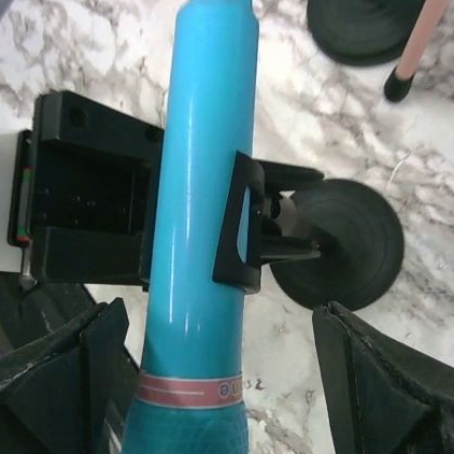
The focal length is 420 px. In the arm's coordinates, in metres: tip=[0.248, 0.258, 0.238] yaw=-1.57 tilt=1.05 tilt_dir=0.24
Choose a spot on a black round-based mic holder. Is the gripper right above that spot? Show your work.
Black round-based mic holder: at (341, 256)
Spot straight below the gripper: (221, 310)
Gap right in the image ~ 0.008 m
Gap up in the image ~ 0.041 m
Image right, in the arm's axes = (cos(yaw), sin(yaw)) = (cos(-1.57), sin(-1.57)) = (0.001, -1.000)
Image up, in the arm's axes = (-sin(yaw), cos(yaw)) = (1.000, 0.001)
Move = gap right * image right + gap up * image up = 0.008 * (0.001, -1.000) + 0.041 * (1.000, 0.001) = (0.041, -0.008) m
Goal = tip + move = (0.248, 0.258) + (0.041, -0.008) = (0.289, 0.250) m
Length of the move = sqrt(0.041**2 + (-0.008)**2) = 0.042 m
Lined up (within 0.02 m)? 0.042 >= 0.02, so no
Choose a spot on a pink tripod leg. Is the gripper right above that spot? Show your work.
Pink tripod leg: at (417, 38)
Spot straight below the gripper: (221, 310)
Gap right in the image ~ 0.075 m
Gap up in the image ~ 0.184 m
Image right, in the arm's axes = (cos(yaw), sin(yaw)) = (cos(-1.57), sin(-1.57)) = (0.001, -1.000)
Image up, in the arm's axes = (-sin(yaw), cos(yaw)) = (1.000, 0.001)
Move = gap right * image right + gap up * image up = 0.075 * (0.001, -1.000) + 0.184 * (1.000, 0.001) = (0.184, -0.075) m
Goal = tip + move = (0.248, 0.258) + (0.184, -0.075) = (0.432, 0.183) m
Length of the move = sqrt(0.184**2 + (-0.075)**2) = 0.199 m
Lined up (within 0.02 m)? 0.199 >= 0.02, so no
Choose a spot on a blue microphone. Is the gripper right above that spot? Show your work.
Blue microphone: at (203, 188)
Spot straight below the gripper: (221, 310)
Gap right in the image ~ 0.003 m
Gap up in the image ~ 0.038 m
Image right, in the arm's axes = (cos(yaw), sin(yaw)) = (cos(-1.57), sin(-1.57)) = (0.001, -1.000)
Image up, in the arm's axes = (-sin(yaw), cos(yaw)) = (1.000, 0.001)
Move = gap right * image right + gap up * image up = 0.003 * (0.001, -1.000) + 0.038 * (1.000, 0.001) = (0.038, -0.003) m
Goal = tip + move = (0.248, 0.258) + (0.038, -0.003) = (0.286, 0.255) m
Length of the move = sqrt(0.038**2 + (-0.003)**2) = 0.038 m
Lined up (within 0.02 m)? 0.038 >= 0.02, so no
